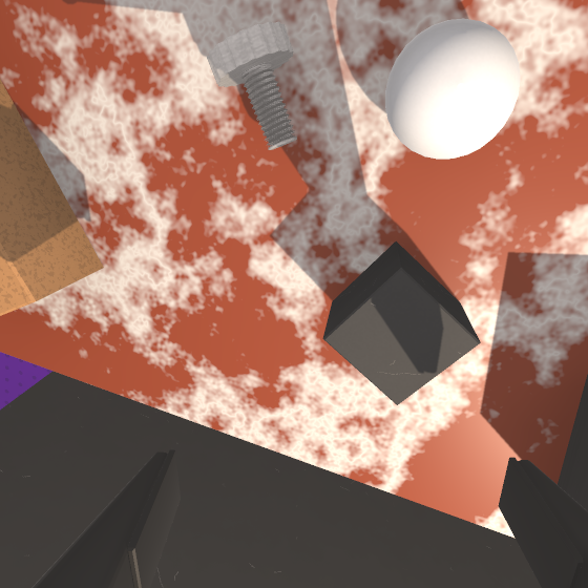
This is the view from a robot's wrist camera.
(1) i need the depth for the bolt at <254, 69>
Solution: 11.9 centimeters
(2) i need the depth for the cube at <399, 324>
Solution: 12.2 centimeters
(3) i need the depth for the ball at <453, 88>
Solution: 9.7 centimeters
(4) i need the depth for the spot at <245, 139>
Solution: 14.2 centimeters
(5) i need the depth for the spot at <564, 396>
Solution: 15.4 centimeters
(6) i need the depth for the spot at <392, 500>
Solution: 65.4 centimeters
